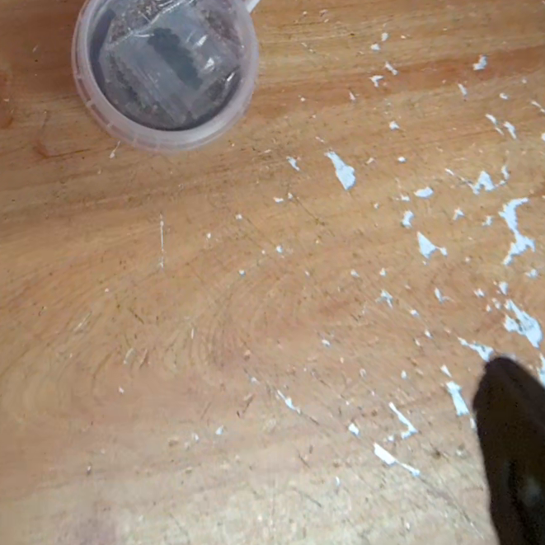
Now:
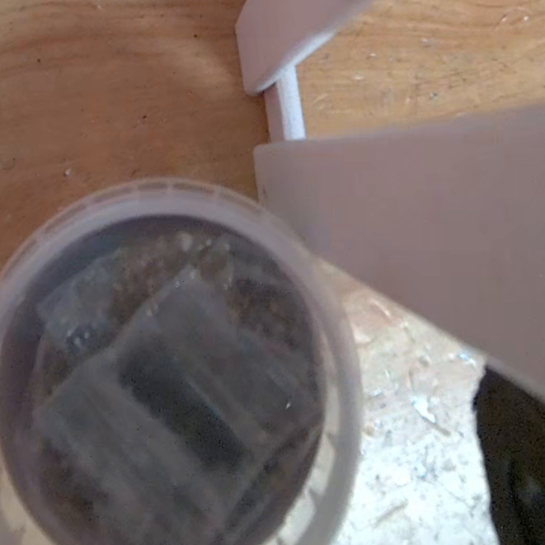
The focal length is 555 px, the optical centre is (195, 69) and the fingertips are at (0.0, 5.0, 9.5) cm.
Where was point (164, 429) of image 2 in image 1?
[167, 65]
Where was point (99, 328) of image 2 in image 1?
[140, 19]
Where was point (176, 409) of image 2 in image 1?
[173, 57]
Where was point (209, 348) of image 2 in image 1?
[190, 34]
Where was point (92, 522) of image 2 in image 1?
[134, 97]
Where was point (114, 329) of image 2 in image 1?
[146, 20]
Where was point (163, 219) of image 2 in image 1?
out of view
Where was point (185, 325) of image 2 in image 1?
[180, 22]
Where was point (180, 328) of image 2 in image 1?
[178, 23]
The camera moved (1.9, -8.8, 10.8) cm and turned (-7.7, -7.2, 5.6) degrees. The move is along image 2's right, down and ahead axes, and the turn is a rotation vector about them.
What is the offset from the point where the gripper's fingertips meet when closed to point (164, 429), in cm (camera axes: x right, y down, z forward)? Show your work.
In image 1: (167, 65)
Lens distortion: small
With the camera's turn undone = (167, 65) rotated by (7.7, 7.2, -5.6) degrees = (233, -11)
Disparity in y = -11 - 429 = -440 px
Pixels from centre = -11 - 69 = -80 px
Depth = (focal length * move down - pixels from centre * move ahead) / disparity = (555 * (-8.8) - (-80) * 10.8) / (-440) = (-4884 - (-864)) / (-440) = -4020 / (-440) = 9.1 cm
Right of the camera ~ -0.5 cm
Down from the camera ~ 5.6 cm
From the fingertips = (right, down, depth) - fingertips = (-0.5, 5.6, 9.1) - (0.0, 5.0, 9.5) = (-0.5, 0.6, -0.4) cm
Would the fingertips close on that exact spot? yes
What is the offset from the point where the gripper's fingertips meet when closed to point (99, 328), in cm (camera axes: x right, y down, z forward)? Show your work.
In image 1: (140, 19)
Lens distortion: small
With the camera's turn undone = (140, 19) rotated by (7.7, 7.2, -5.6) degrees = (201, -55)
Disparity in y = -55 - 328 = -383 px
Pixels from centre = -55 - 69 = -124 px
Depth = (focal length * move down - pixels from centre * move ahead) / disparity = (555 * (-8.8) - (-124) * 10.8) / (-383) = (-4884 - (-1339.2)) / (-383) = -3544.8 / (-383) = 9.3 cm
Right of the camera ~ -1.6 cm
Down from the camera ~ 4.1 cm
From the fingertips = (right, down, depth) - fingertips = (-1.6, 4.1, 9.3) - (0.0, 5.0, 9.5) = (-1.6, -0.9, -0.2) cm
Would the fingertips close on that exact spot? maybe
